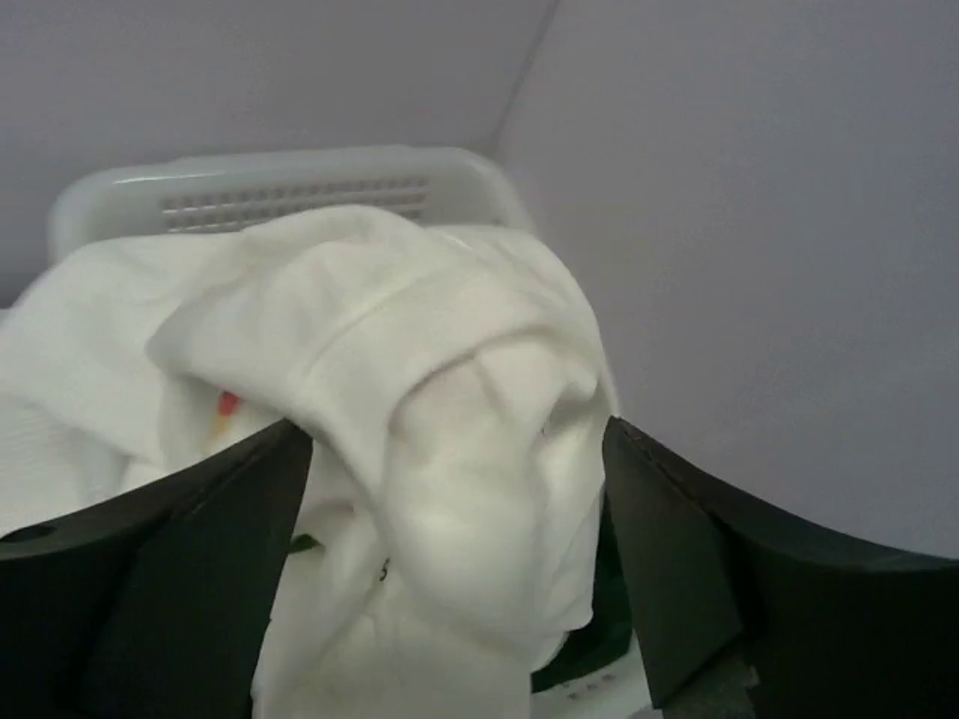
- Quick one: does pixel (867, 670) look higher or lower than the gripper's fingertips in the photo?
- lower
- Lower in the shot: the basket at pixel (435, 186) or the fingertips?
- the fingertips
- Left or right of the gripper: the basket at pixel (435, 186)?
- left
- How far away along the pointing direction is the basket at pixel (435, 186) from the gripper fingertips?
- 26.2 cm
